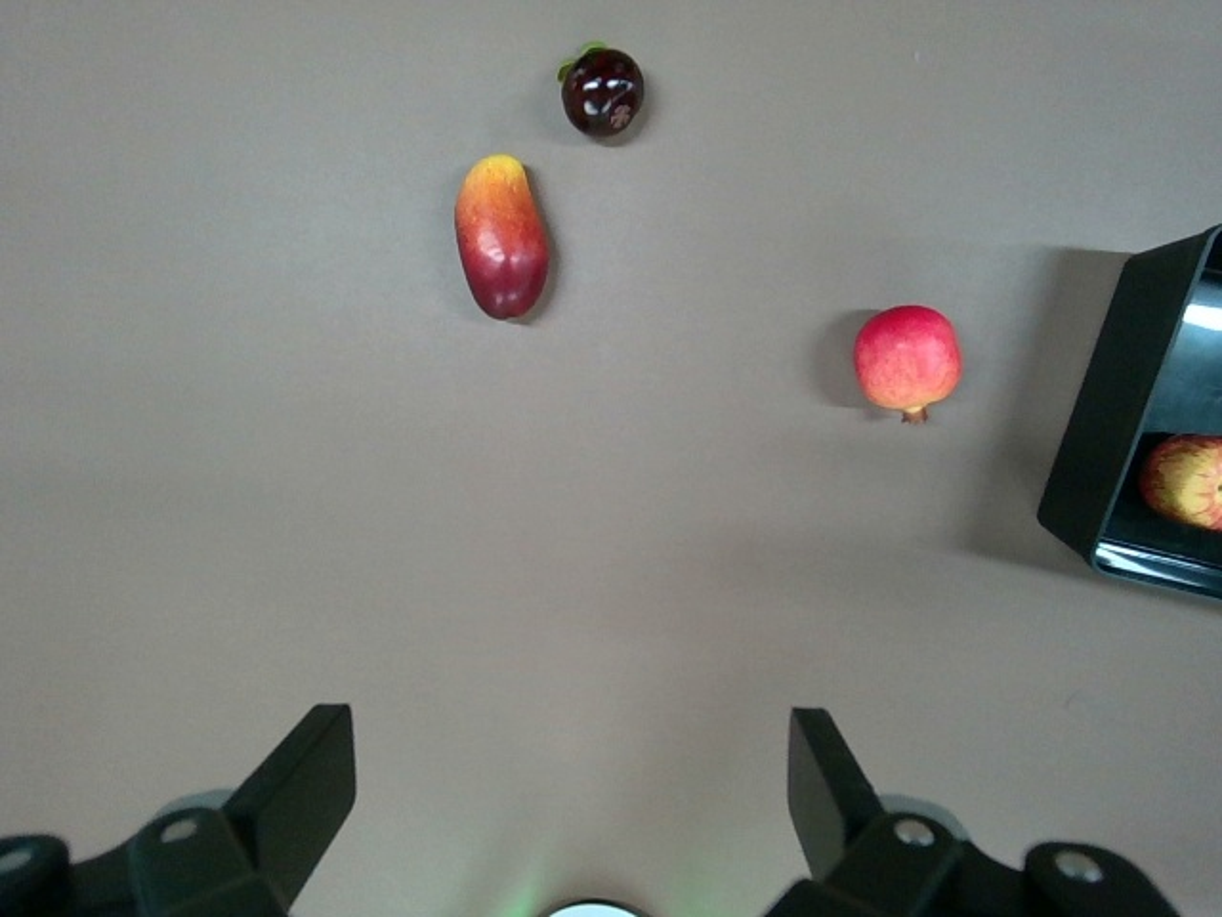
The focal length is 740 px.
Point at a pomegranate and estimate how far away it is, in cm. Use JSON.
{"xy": [905, 360], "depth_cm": 52.4}
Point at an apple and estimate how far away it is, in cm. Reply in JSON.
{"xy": [1188, 480], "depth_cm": 53.2}
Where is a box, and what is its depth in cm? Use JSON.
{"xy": [1127, 400], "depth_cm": 51.4}
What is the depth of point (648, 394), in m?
0.616
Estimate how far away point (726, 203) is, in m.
0.582
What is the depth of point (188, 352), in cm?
64.3
